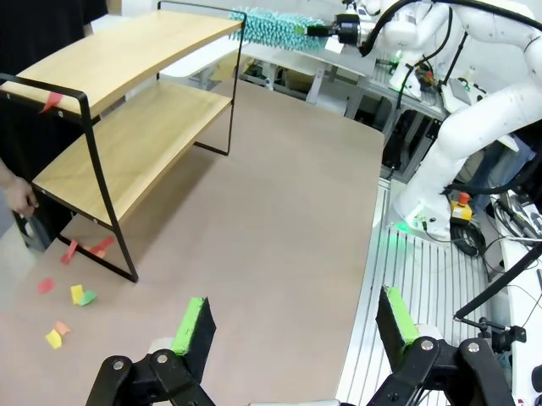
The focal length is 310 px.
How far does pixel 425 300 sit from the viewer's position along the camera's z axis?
752 mm

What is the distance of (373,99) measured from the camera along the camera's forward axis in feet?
8.754

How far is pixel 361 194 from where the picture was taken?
0.769 meters

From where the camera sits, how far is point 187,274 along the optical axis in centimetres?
53.2

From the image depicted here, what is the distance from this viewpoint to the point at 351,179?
2.632ft

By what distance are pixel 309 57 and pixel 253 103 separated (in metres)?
1.344

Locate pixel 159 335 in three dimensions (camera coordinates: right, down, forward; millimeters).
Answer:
(-186, 208, 448)

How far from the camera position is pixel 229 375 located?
16.86 inches

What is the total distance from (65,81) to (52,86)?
0.045 meters

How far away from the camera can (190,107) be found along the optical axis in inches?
23.50

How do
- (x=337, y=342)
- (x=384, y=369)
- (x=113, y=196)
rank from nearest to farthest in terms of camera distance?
1. (x=113, y=196)
2. (x=337, y=342)
3. (x=384, y=369)

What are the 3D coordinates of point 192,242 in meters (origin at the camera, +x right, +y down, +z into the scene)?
(-0.157, 0.067, 0.581)

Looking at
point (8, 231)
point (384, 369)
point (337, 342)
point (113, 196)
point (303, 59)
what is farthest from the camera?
point (303, 59)

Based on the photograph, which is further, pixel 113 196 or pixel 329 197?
pixel 329 197

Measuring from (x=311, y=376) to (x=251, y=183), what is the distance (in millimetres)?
440

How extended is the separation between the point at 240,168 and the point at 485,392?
71.1 centimetres

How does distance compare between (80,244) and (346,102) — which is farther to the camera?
(346,102)

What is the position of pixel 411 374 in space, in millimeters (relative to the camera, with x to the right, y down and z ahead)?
(42, 51, 78)

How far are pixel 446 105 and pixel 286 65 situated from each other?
1081mm

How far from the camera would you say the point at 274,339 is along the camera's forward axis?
484 millimetres

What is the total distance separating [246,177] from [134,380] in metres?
0.653

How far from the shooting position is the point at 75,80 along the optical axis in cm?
29.2
